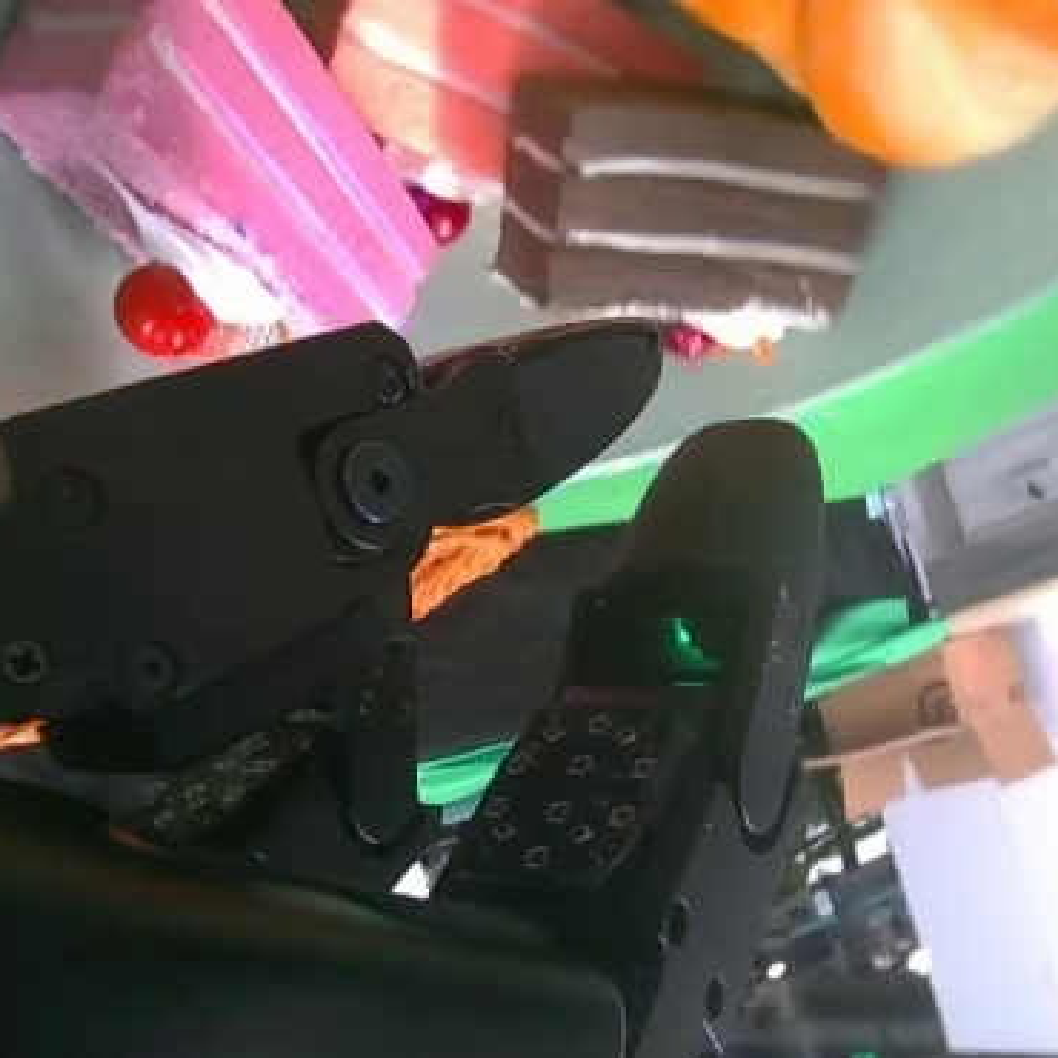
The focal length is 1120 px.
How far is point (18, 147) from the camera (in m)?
0.147
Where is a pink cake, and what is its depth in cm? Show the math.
Location: (184, 155)
Endpoints: (126, 249), (319, 62)
Apparent size = √((319 − 126)² + (249 − 62)²) = 269 px
Physical size ≈ 3.9 cm
Distance = focal length × physical size / apparent size = 1120 × 3.9 / 269 = 16.2 cm
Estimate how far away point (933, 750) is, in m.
2.672
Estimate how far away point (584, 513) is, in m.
0.648
